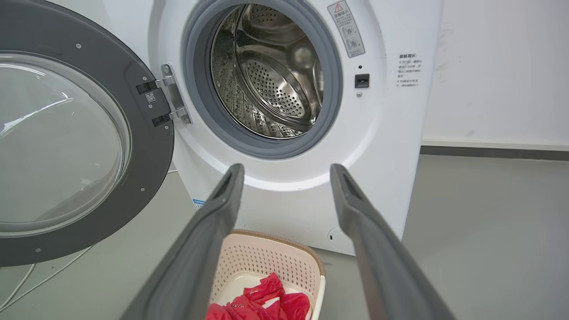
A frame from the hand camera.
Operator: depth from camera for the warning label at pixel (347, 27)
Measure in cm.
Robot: Around 32.9cm
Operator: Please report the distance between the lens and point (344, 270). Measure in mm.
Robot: Around 592mm
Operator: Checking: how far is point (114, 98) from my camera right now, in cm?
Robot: Around 41.8cm
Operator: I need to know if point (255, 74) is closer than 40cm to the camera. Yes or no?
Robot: No
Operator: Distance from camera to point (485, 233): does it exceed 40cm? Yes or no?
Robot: Yes
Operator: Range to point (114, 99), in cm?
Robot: Around 41.8cm
